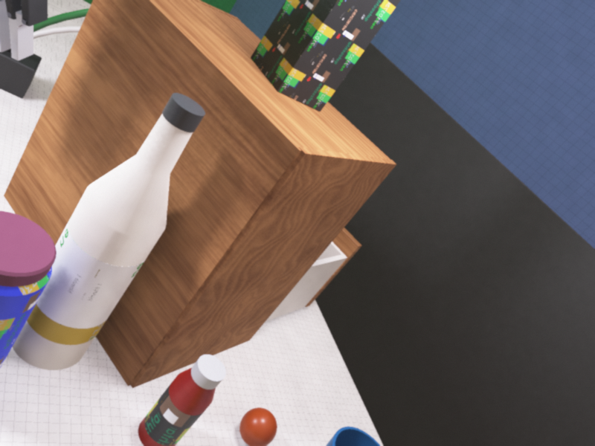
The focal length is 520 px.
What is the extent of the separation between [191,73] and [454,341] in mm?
692

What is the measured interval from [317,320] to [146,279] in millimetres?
410

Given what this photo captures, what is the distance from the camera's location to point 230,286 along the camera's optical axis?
1.737 ft

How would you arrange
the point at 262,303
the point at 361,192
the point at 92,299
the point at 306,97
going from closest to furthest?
1. the point at 92,299
2. the point at 306,97
3. the point at 361,192
4. the point at 262,303

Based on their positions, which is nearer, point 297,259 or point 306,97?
point 306,97

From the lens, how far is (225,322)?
23.72 inches

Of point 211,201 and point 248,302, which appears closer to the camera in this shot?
point 211,201

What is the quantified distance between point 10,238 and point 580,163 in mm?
2519

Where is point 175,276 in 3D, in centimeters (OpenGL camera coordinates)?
(-11.9, -5.2, -50.5)

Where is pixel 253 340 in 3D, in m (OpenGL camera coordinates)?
(-0.062, -0.168, -0.734)

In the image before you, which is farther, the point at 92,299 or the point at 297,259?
the point at 297,259

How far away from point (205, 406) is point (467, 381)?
566 mm

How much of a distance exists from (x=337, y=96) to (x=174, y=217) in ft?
3.302

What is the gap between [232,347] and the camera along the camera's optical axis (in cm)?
69.6

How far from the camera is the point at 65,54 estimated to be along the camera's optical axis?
1.080 meters

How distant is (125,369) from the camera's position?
552 mm

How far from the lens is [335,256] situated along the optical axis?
2.608 feet

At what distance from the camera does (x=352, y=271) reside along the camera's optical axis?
1.187m

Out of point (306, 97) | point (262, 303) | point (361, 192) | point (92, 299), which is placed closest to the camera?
point (92, 299)

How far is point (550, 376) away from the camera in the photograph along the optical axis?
2.601 feet

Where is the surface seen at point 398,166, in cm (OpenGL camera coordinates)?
(22.8, 12.7, -116.6)

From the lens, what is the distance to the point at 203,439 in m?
0.557

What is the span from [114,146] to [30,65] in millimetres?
417
